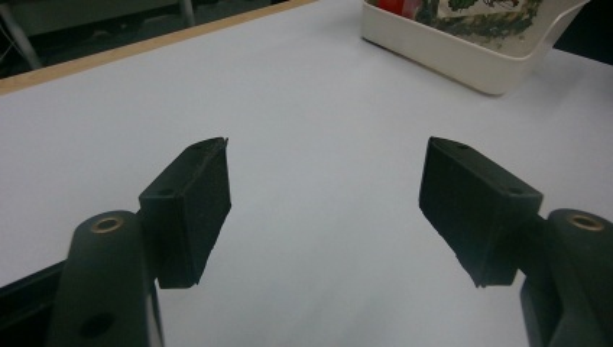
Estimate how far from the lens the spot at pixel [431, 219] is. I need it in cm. 10.3 centimetres
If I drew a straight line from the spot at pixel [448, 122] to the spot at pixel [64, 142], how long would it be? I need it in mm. 353 millimetres
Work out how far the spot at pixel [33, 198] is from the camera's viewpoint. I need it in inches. 8.4 inches
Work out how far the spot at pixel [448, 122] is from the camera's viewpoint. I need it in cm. 32.1 centimetres
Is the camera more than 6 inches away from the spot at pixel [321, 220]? yes
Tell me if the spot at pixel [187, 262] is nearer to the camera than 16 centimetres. yes
